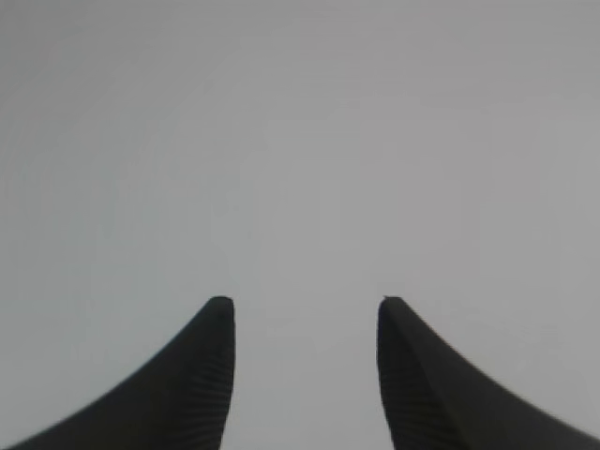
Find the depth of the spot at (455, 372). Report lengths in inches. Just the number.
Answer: 3.3
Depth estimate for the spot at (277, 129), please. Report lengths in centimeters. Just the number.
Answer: 43.4
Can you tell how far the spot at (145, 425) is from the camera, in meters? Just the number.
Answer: 0.066
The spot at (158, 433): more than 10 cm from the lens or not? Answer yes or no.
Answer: No
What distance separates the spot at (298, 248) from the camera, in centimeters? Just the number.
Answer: 41.1
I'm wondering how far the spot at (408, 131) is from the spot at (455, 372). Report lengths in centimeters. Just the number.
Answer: 36.8
